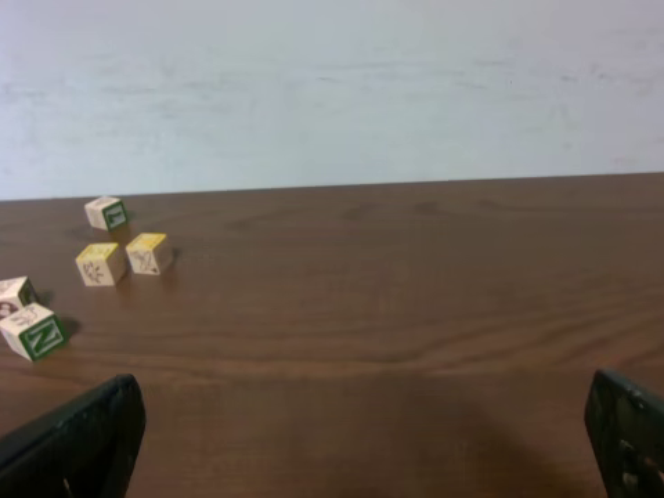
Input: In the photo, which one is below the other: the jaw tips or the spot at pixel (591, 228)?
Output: In the photo, the jaw tips are below the spot at pixel (591, 228).
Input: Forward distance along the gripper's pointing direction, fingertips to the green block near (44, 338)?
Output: Close to 21 cm.
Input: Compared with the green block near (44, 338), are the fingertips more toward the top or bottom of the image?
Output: The fingertips are closer to the bottom edge than the green block near (44, 338).
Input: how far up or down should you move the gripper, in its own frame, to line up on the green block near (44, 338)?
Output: Move the gripper 14 cm down.
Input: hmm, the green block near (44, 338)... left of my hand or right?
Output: Left for the green block near (44, 338).
